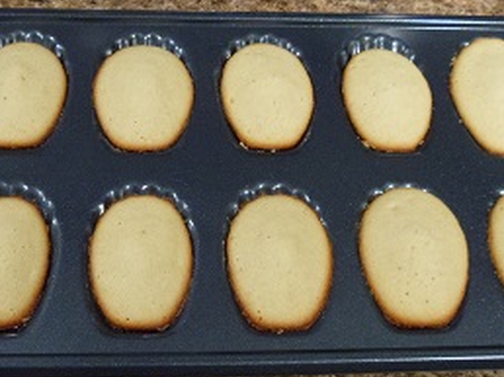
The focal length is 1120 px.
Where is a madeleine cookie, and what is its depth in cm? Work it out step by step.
Location: (415, 258)
Edges: (395, 190), (432, 327)
Span in pixels = sqrt((432 - 395)^2 + (327 - 190)^2) = 142 px
Actual span: about 6.1 cm
Distance = focal length * actual span / span in pixels = 1120 * 6.1 / 142 = 48.1 cm
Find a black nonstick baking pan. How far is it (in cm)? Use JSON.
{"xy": [202, 188], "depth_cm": 49.3}
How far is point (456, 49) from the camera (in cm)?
54.3
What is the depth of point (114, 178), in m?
0.494
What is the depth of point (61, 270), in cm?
47.3
